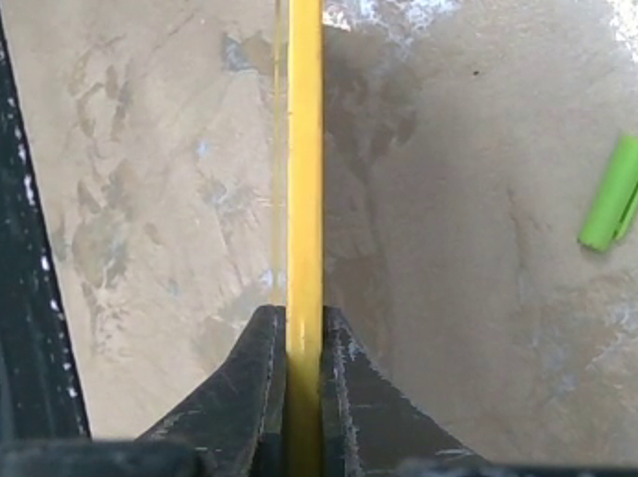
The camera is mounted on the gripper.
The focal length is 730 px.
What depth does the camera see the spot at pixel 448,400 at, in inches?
About 11.3 in.
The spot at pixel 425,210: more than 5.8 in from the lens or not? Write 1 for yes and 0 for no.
1
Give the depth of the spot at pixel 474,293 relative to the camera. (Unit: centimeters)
About 28.6 cm.
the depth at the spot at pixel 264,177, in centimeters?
About 33.6 cm.
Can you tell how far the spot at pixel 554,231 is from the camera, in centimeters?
About 27.5 cm.
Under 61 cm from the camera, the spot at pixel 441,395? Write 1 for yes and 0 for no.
1
